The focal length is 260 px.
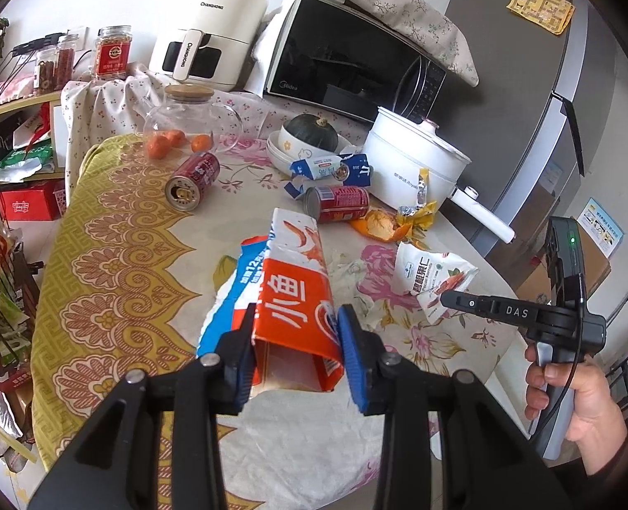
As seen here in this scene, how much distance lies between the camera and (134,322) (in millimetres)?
162

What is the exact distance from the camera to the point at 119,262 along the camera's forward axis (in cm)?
19.2

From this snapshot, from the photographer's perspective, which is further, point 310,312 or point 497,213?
point 497,213

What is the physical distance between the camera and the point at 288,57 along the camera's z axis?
1.282ft

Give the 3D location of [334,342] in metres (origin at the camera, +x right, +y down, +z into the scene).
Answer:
(0.009, 0.036, 0.099)

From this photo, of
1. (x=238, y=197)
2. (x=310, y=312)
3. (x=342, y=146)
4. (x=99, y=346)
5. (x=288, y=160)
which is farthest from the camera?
(x=342, y=146)

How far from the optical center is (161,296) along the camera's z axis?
7.48 inches

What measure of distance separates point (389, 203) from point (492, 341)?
31.8 cm

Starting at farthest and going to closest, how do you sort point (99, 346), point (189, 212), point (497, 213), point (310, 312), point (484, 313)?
1. point (497, 213)
2. point (189, 212)
3. point (484, 313)
4. point (99, 346)
5. point (310, 312)

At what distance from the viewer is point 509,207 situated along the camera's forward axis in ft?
1.775

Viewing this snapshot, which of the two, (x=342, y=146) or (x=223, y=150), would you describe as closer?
(x=223, y=150)

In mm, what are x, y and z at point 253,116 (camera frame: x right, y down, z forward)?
(-131, -306, 491)

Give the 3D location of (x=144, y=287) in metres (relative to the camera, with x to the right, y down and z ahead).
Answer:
(-0.150, 0.030, 0.188)

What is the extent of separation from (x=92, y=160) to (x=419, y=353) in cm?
55.1

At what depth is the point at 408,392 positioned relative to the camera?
0.206ft

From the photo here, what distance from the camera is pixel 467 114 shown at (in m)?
0.619

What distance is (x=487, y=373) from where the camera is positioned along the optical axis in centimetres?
25.1

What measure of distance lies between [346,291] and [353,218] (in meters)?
0.131

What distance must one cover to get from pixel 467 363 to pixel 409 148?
362 mm

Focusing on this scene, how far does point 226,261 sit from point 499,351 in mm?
401

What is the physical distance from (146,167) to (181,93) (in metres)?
0.127

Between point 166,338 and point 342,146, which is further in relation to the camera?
point 342,146

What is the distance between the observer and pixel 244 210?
32.6 centimetres
